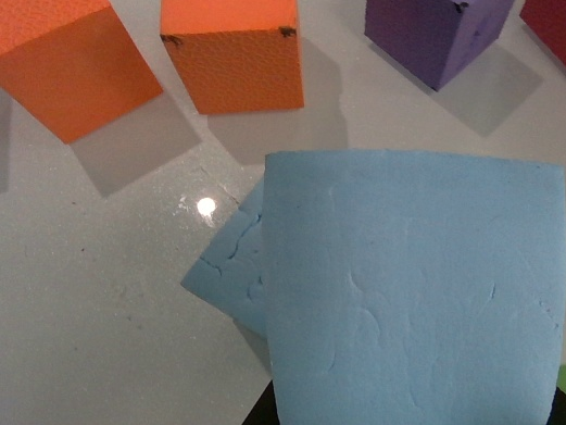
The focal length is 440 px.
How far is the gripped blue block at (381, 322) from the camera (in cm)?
7.1
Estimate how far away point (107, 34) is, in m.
0.194
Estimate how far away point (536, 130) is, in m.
0.246
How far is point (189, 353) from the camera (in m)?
0.200
